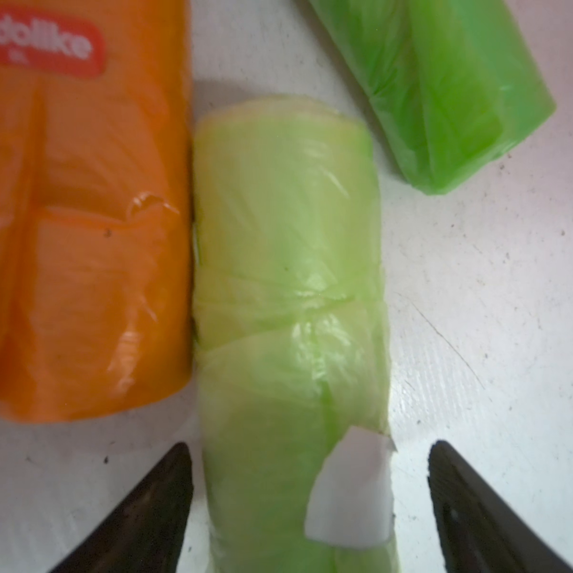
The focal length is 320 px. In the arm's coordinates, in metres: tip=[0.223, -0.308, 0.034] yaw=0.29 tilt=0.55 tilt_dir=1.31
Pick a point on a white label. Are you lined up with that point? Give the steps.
White label: at (348, 492)
Going straight down, the gripper lands at: (306, 462)
Error right in the picture ≈ 0.002 m
Error up in the picture ≈ 0.007 m (measured parallel to the ground, though from here the point appears below the landing spot)
Picture right, in the arm's axes = (cos(yaw), sin(yaw)) = (cos(0.29), sin(0.29)) = (0.958, 0.286)
Picture up, in the arm's axes = (-sin(yaw), cos(yaw)) = (-0.286, 0.958)
Move = error right × picture right + error up × picture up = 0.002 × (0.958, 0.286) + 0.007 × (-0.286, 0.958) = (0.000, 0.007) m
Goal = tip + move = (0.223, -0.308) + (0.000, 0.007) = (0.223, -0.301) m
Distance to move = √(0.000² + 0.007²) = 0.007 m
Lined up (within 0.02 m)? 0.007 < 0.02, so yes
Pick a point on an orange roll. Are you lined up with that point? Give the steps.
Orange roll: at (69, 249)
Going straight down, the gripper lands at: (306, 462)
Error right in the picture ≈ -0.054 m
Error up in the picture ≈ 0.057 m
Picture right, in the arm's axes = (cos(yaw), sin(yaw)) = (cos(0.29), sin(0.29)) = (0.958, 0.286)
Picture up, in the arm's axes = (-sin(yaw), cos(yaw)) = (-0.286, 0.958)
Move = error right × picture right + error up × picture up = -0.054 × (0.958, 0.286) + 0.057 × (-0.286, 0.958) = (-0.068, 0.039) m
Goal = tip + move = (0.223, -0.308) + (-0.068, 0.039) = (0.155, -0.269) m
Distance to move = √((-0.068)² + 0.039²) = 0.078 m
Lined up (within 0.02 m)? 0.078 ≥ 0.02, so no
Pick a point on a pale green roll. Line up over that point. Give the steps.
Pale green roll: at (283, 297)
Going straight down, the gripper lands at: (306, 462)
Error right in the picture ≈ -0.013 m
Error up in the picture ≈ 0.048 m
Picture right, in the arm's axes = (cos(yaw), sin(yaw)) = (cos(0.29), sin(0.29)) = (0.958, 0.286)
Picture up, in the arm's axes = (-sin(yaw), cos(yaw)) = (-0.286, 0.958)
Move = error right × picture right + error up × picture up = -0.013 × (0.958, 0.286) + 0.048 × (-0.286, 0.958) = (-0.026, 0.042) m
Goal = tip + move = (0.223, -0.308) + (-0.026, 0.042) = (0.197, -0.266) m
Distance to move = √((-0.026)² + 0.042²) = 0.049 m
Already lined up (within 0.02 m)? 0.049 ≥ 0.02, so no
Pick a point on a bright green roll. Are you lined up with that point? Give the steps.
Bright green roll: at (456, 90)
Going straight down, the gripper lands at: (306, 462)
Error right in the picture ≈ 0.035 m
Error up in the picture ≈ 0.098 m
Picture right, in the arm's axes = (cos(yaw), sin(yaw)) = (cos(0.29), sin(0.29)) = (0.958, 0.286)
Picture up, in the arm's axes = (-sin(yaw), cos(yaw)) = (-0.286, 0.958)
Move = error right × picture right + error up × picture up = 0.035 × (0.958, 0.286) + 0.098 × (-0.286, 0.958) = (0.006, 0.104) m
Goal = tip + move = (0.223, -0.308) + (0.006, 0.104) = (0.229, -0.204) m
Distance to move = √(0.006² + 0.104²) = 0.104 m
Lined up (within 0.02 m)? 0.104 ≥ 0.02, so no
